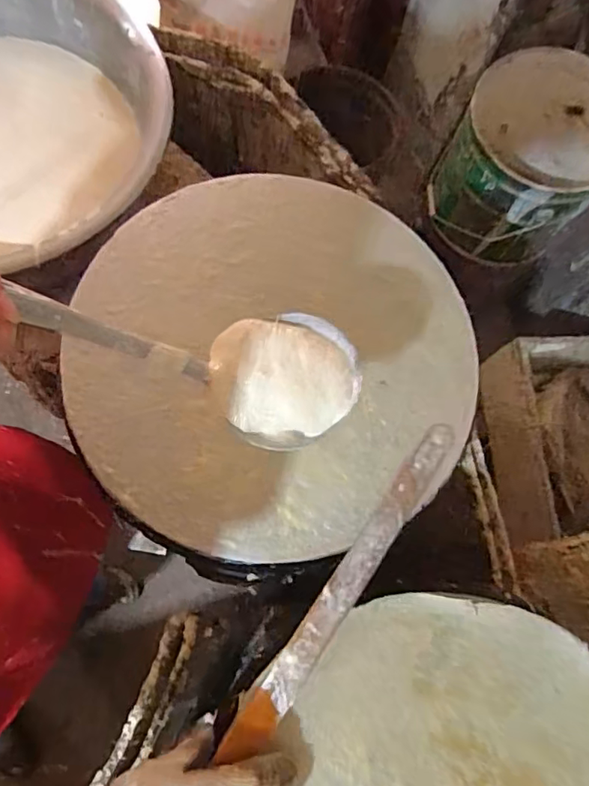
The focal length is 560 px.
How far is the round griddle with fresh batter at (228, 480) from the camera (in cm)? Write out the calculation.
Edges: (59, 371), (479, 371)
Real size ≈ 39.4 cm
Size in pixels = 479 - 59 = 420 px
Distance from the camera = focal length · real size / size in pixels = 560 · 39.4 / 420 = 52.5 cm
